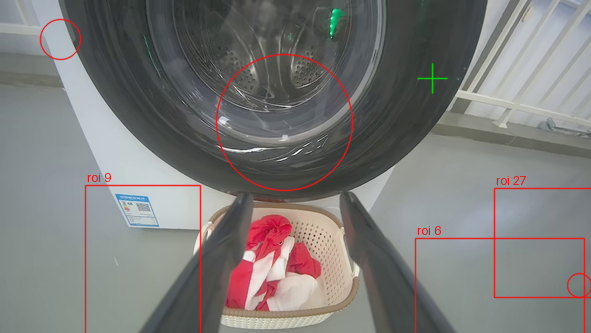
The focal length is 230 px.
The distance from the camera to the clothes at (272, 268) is 45.0 cm.
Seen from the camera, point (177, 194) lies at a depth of 49.2 cm.
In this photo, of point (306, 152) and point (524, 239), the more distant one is point (524, 239).
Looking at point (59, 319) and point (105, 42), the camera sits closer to point (105, 42).
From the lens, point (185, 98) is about 36.4 cm away.
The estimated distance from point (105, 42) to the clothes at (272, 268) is 44.9 cm.
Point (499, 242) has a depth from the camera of 78.2 cm.
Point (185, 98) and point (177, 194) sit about 22.6 cm from each other.
